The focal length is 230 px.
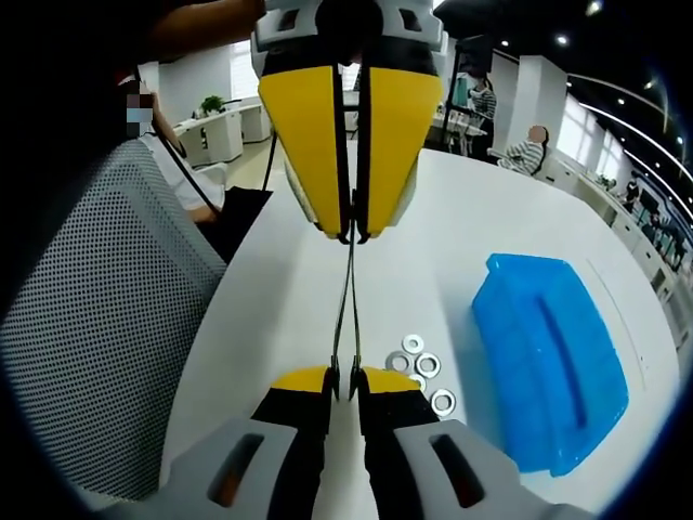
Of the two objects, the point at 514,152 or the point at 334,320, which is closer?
the point at 334,320

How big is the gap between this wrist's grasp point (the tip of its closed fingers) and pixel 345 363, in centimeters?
1.9

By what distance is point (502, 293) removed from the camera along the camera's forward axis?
13.2 centimetres

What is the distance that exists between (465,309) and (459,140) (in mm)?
2268

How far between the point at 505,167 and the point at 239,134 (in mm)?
3327

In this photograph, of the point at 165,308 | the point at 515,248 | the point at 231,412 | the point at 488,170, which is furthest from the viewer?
the point at 488,170

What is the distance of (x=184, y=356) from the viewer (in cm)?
15.3

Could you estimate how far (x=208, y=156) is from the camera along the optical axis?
2.72 m

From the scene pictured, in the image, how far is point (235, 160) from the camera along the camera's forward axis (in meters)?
2.71

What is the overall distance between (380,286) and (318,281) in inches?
2.10

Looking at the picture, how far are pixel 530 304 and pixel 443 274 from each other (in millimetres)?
104

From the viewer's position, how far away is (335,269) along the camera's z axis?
0.682ft

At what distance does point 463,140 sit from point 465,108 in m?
0.56

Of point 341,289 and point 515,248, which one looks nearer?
point 341,289

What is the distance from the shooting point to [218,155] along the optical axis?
102.99 inches

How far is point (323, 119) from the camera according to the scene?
46mm

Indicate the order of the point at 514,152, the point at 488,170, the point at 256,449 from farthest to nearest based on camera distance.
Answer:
1. the point at 514,152
2. the point at 488,170
3. the point at 256,449

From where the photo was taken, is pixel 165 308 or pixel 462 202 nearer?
pixel 165 308

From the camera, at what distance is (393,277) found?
20.3 centimetres

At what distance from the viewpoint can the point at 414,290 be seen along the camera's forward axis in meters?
0.19

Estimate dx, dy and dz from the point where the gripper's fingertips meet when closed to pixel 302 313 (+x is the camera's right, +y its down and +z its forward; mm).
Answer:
(-39, -24, 46)

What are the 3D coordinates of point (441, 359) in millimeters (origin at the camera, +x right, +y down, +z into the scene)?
(67, 68, 146)

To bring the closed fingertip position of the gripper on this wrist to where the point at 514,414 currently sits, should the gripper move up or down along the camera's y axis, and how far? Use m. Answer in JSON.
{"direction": "down", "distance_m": 0.034}

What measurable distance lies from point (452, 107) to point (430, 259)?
70.81 inches

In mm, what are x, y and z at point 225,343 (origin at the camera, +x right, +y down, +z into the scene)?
(-90, 58, 145)

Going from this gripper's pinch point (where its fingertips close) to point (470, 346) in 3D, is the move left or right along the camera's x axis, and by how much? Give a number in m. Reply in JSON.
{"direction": "right", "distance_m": 0.092}

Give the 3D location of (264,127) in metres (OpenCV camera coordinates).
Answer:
(-1.435, -2.385, 3.265)
